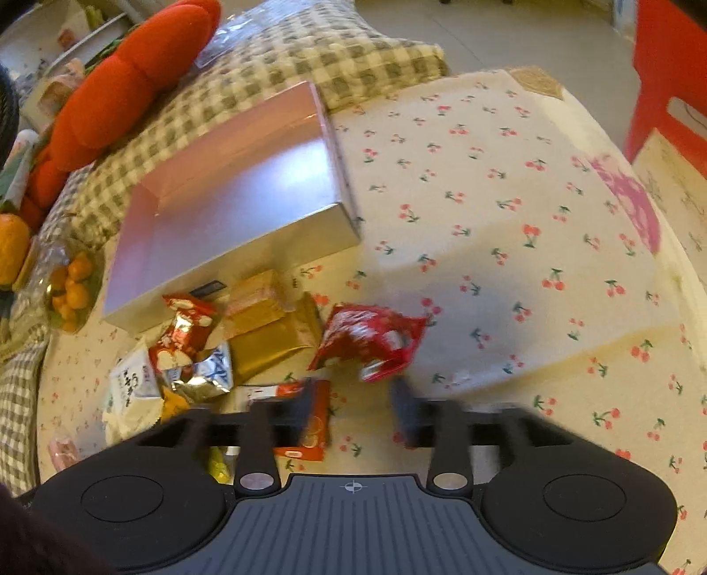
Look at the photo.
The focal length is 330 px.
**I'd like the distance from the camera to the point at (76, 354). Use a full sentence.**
The range from the camera to the point at (76, 354) is 34 centimeters.

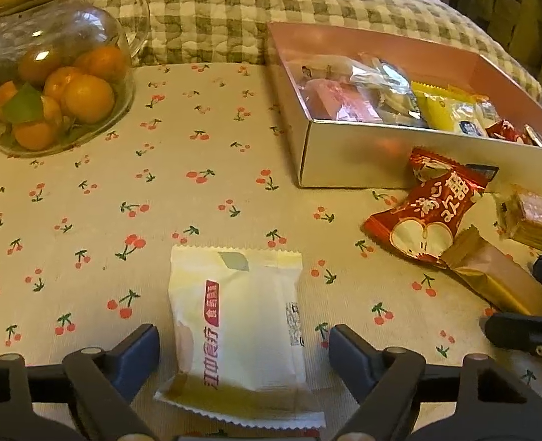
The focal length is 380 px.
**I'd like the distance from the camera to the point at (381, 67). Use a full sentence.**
The range from the camera to the point at (381, 67) is 32 centimeters.

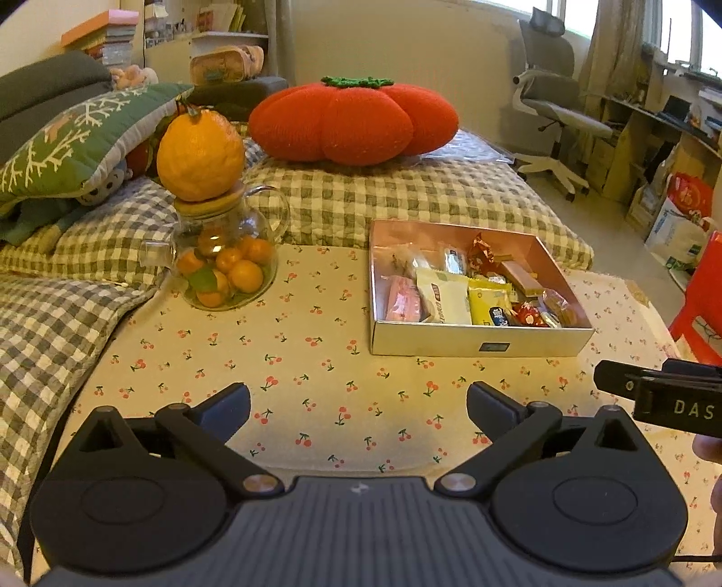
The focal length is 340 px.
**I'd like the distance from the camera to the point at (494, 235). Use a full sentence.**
The range from the camera to the point at (494, 235) is 45 centimeters.

